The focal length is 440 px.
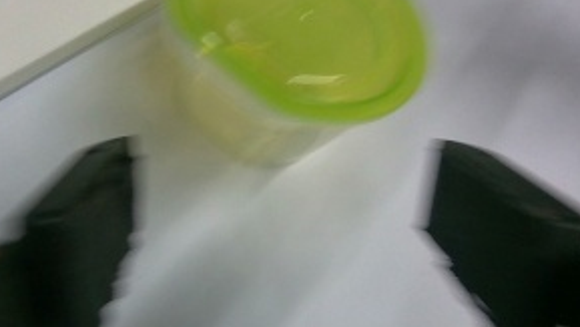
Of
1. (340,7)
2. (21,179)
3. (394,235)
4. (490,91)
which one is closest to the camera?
(21,179)

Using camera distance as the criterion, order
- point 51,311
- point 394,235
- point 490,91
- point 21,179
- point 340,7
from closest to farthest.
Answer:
point 51,311
point 21,179
point 340,7
point 394,235
point 490,91

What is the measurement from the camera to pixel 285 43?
16.1 centimetres

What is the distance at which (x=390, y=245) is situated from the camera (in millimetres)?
202

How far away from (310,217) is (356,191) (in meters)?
0.030

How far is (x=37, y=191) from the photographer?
155mm

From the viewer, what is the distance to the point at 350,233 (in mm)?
198

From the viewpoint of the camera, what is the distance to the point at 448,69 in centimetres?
28.5

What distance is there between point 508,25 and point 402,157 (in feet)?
0.587

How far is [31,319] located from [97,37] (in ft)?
0.523

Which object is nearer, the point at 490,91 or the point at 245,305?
the point at 245,305

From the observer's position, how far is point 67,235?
0.061 meters

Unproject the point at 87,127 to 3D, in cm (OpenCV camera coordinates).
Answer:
(-8.5, -1.5, 17.4)

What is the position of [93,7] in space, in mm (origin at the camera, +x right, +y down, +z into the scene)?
(-90, -72, 190)

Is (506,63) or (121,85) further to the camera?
(506,63)

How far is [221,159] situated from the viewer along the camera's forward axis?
0.628 feet

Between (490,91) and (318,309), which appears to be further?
(490,91)

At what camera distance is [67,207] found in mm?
64

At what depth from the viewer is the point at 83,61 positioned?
18.9cm

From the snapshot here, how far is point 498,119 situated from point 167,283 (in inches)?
8.66

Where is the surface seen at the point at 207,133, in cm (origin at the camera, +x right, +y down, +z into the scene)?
(-3.8, -1.4, 19.5)

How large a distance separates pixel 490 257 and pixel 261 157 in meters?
0.131

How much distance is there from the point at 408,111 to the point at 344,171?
6.4 centimetres
